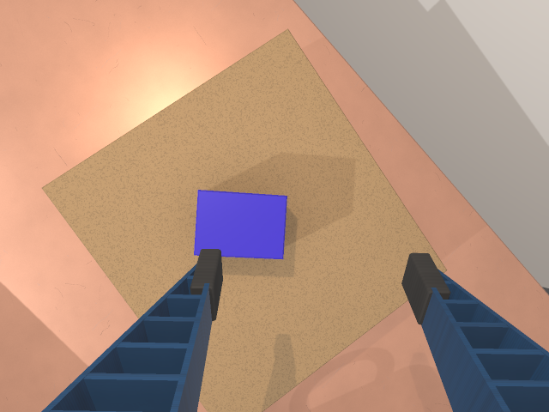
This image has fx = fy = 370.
Length of the straight line joining the block at pixel (241, 224) and the box at pixel (256, 150)?
7.0 cm
What's the extra depth of the spot at pixel (541, 187) beyond the box at pixel (256, 150)?
30.8 cm
Which is farther away in this picture, the spot at pixel (177, 160) or the block at pixel (241, 224)?
The spot at pixel (177, 160)
What's the distance between the spot at pixel (541, 187) and the spot at pixel (5, 289)?
71.5 cm
